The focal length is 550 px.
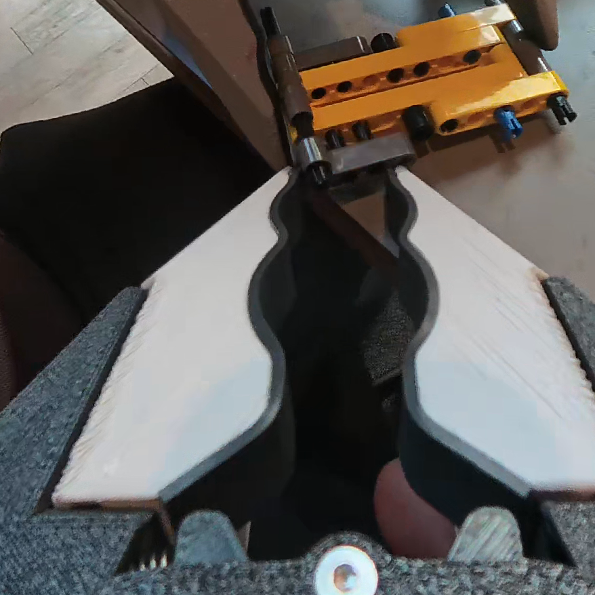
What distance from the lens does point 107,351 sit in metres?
0.086

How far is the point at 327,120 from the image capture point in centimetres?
14.7

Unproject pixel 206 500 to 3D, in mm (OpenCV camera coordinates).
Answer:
(-10, 23, 70)

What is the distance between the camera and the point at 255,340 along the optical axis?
0.282ft

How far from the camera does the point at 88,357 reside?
8.6cm

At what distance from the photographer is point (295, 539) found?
22.8 centimetres

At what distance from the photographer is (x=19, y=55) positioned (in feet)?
4.576

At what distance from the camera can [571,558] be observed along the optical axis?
0.192 feet

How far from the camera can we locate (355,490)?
212mm

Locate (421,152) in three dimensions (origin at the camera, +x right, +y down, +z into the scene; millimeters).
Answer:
(39, -45, 159)

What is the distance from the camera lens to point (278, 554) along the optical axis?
0.738ft

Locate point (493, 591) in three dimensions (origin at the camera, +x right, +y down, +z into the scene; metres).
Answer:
(0.019, 0.027, 0.053)
